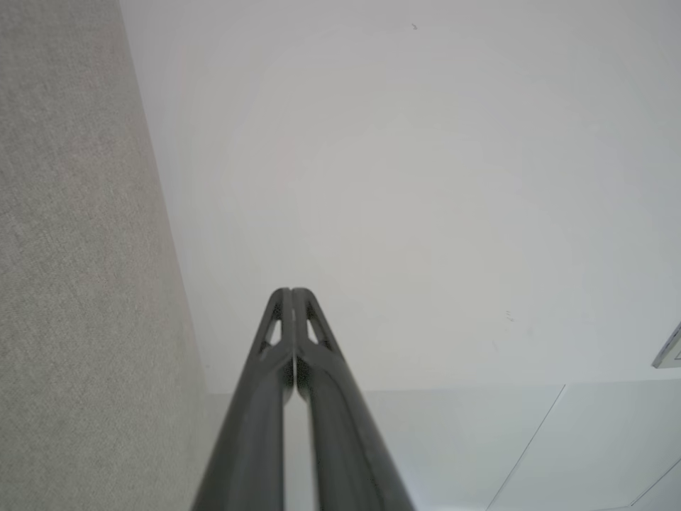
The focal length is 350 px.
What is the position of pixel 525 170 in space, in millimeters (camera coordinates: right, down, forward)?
(284, -133, 579)

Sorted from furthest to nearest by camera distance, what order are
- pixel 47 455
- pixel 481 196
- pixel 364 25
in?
pixel 481 196 > pixel 364 25 > pixel 47 455

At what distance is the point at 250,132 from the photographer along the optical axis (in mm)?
523

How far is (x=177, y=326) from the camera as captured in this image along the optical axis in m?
0.40

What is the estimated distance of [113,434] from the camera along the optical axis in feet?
0.81

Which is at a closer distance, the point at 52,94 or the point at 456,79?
the point at 52,94

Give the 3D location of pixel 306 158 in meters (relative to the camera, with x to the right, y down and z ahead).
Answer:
(-0.056, -0.155, 0.549)

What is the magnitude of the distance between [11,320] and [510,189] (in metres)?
0.63

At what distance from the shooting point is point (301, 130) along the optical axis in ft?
1.72

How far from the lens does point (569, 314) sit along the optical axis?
74.9 centimetres

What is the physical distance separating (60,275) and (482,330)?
0.74 meters

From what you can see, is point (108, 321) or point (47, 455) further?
point (108, 321)

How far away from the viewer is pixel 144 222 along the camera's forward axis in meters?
0.31

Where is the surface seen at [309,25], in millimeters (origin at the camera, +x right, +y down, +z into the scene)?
(-41, -306, 450)

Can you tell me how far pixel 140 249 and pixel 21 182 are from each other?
145 mm

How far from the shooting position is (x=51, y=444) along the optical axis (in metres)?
0.18

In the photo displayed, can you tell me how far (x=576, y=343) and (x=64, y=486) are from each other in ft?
2.92

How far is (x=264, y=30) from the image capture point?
0.45m

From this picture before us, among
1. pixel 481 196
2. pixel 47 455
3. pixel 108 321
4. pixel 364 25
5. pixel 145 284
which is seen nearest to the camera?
pixel 47 455

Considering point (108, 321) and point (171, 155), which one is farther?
point (171, 155)

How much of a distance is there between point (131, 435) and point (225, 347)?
19.72 inches

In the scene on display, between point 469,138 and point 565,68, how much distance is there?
0.14 metres

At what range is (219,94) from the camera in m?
0.49
